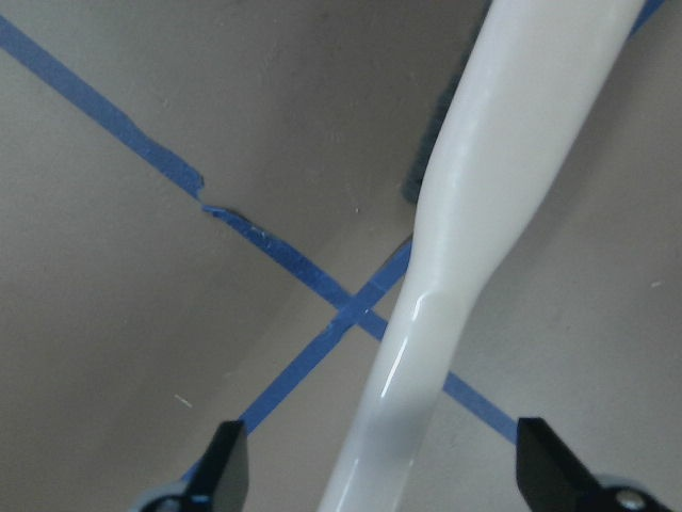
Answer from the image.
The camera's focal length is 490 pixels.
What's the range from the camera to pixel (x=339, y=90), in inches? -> 7.5 in
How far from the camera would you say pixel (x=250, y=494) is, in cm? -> 25.4 cm
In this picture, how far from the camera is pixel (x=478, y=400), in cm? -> 23.6 cm
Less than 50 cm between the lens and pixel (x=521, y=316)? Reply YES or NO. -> YES
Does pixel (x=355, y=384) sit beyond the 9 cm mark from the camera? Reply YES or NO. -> YES
